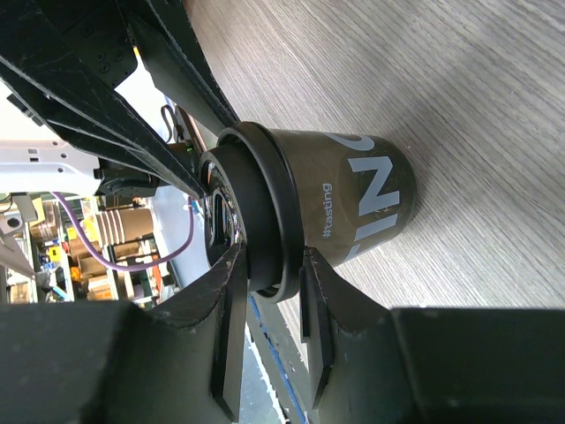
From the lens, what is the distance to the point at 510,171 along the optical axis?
15.4 cm

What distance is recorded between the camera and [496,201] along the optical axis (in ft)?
0.530

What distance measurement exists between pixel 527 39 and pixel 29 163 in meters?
0.453

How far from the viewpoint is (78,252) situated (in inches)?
136.08

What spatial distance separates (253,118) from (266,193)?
0.234 meters

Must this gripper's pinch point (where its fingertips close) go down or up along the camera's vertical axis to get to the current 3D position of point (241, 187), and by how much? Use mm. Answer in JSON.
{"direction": "up", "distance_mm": 28}

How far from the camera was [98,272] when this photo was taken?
3485 mm

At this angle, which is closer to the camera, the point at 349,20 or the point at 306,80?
the point at 349,20

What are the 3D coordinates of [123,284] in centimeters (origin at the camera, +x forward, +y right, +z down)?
(349.5, -163.3, 74.4)

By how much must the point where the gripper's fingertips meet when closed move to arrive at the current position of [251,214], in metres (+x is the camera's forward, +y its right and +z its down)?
(-0.011, -0.010, -0.017)

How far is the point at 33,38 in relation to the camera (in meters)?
0.116

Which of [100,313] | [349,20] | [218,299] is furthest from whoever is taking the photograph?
[349,20]

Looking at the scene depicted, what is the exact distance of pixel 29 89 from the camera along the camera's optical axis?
145 millimetres

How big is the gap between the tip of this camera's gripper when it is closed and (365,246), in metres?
0.055

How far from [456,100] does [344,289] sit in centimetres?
12.7

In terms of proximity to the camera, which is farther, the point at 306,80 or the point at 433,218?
the point at 306,80

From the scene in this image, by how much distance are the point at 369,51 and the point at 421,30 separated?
0.122 feet

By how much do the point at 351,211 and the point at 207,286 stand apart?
0.087 metres

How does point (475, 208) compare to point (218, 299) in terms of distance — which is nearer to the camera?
point (218, 299)

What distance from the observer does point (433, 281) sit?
201 mm

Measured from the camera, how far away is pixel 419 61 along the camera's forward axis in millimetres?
182

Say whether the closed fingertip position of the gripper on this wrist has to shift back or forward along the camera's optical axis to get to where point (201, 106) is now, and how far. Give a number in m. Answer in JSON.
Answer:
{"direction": "forward", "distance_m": 0.031}

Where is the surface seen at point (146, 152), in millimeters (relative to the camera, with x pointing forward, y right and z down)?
(159, -64, -27)

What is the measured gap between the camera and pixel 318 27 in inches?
9.70

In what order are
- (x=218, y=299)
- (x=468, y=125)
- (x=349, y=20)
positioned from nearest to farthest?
(x=218, y=299), (x=468, y=125), (x=349, y=20)

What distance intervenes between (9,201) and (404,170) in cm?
91.9

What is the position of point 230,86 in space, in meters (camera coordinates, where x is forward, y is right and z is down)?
(0.388, -0.060, -0.141)
